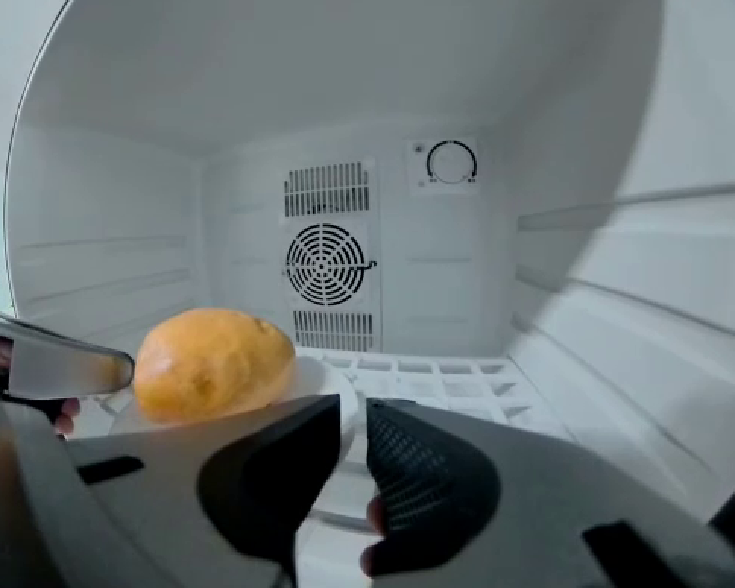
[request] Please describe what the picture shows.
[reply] A gripper with black fingertips reaches into a white, refrigerator-like compartment that holds a rounded orange-yellow item on a white dish, with a fan grille and a dial on the back wall.
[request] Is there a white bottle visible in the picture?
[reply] No, there is not.
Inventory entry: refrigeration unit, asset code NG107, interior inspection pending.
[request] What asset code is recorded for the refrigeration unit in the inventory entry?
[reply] The recorded asset code is NG107.
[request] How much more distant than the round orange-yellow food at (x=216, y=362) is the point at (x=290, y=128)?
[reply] Approximately 9.6 centimetres
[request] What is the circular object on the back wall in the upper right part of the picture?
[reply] A control dial.
